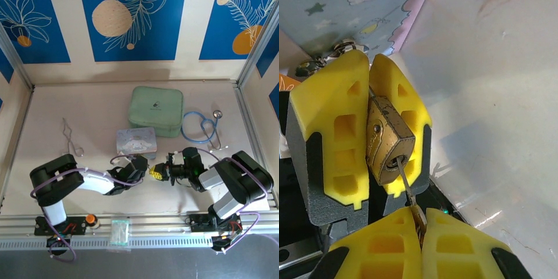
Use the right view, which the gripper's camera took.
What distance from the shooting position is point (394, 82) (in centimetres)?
9.5

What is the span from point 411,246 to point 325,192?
40 mm

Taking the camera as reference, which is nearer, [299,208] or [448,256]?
[448,256]

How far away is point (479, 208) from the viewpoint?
0.703 ft

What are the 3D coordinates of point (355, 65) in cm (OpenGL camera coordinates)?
(-2.4, 2.8, -8.5)

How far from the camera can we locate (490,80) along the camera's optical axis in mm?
90

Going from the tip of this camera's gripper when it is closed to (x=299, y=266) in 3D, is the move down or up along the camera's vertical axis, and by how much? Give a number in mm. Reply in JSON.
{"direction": "down", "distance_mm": 24}

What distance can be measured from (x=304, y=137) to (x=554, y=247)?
0.396ft

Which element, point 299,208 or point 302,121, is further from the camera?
point 299,208

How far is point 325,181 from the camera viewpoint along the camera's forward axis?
0.084m

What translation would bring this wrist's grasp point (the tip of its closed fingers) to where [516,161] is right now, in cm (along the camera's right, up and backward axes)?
(4.3, 2.4, -0.8)

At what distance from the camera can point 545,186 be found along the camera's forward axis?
90 mm

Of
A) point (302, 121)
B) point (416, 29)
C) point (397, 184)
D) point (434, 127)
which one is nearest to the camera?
point (302, 121)

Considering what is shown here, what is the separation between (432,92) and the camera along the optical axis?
0.547 ft

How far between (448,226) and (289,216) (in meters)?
0.084

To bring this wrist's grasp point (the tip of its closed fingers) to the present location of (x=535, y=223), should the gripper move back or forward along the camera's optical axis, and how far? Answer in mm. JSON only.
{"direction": "forward", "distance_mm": 22}

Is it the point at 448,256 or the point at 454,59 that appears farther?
the point at 454,59

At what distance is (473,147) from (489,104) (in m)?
0.051

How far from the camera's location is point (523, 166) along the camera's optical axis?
0.099m

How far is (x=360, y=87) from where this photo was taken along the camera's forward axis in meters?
0.085

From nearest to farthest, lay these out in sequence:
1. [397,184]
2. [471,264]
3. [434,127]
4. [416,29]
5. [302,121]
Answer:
[471,264] < [302,121] < [397,184] < [416,29] < [434,127]

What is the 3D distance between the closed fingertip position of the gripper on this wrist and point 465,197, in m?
0.160

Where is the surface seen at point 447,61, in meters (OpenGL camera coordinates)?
(0.015, 0.040, -0.117)

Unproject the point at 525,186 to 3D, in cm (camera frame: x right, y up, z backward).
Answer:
(5.0, -2.2, -10.6)

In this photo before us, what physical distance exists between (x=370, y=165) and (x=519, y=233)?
10.9 cm

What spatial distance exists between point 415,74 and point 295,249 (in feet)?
0.469

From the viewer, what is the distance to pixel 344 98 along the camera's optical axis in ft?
0.272
